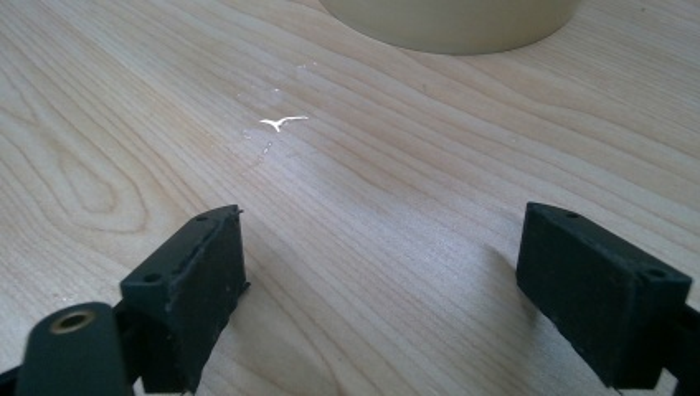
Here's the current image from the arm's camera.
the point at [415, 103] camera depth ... 13 cm
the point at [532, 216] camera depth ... 8 cm
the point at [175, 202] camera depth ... 11 cm
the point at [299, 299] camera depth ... 10 cm
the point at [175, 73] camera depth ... 14 cm
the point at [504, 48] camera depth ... 15 cm
